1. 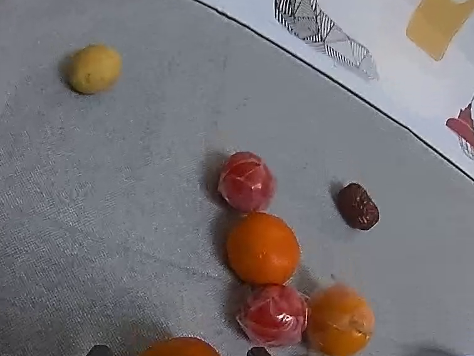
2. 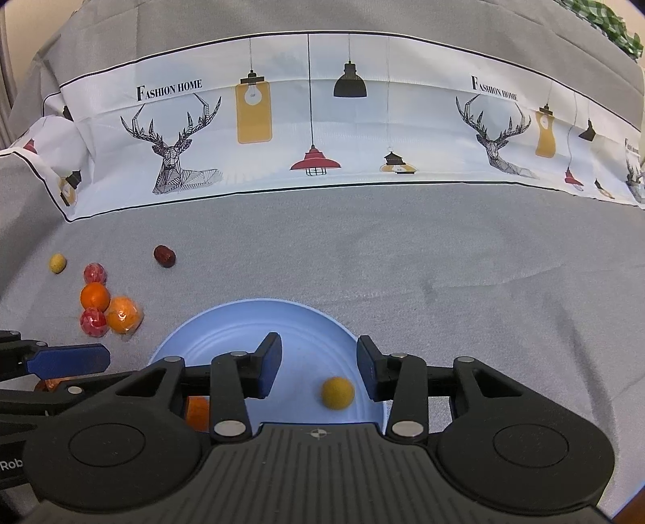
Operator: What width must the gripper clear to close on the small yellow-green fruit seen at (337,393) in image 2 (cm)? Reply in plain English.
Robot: roughly 2.6 cm
